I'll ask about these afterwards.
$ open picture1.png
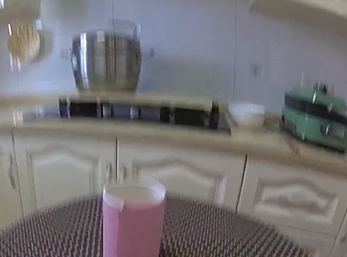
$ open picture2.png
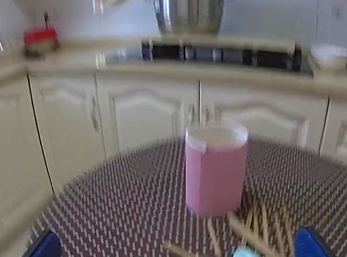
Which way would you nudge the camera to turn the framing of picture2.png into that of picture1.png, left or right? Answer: right
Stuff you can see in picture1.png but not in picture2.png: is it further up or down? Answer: up
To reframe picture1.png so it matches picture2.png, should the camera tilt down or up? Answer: down
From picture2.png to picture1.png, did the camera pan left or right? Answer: right
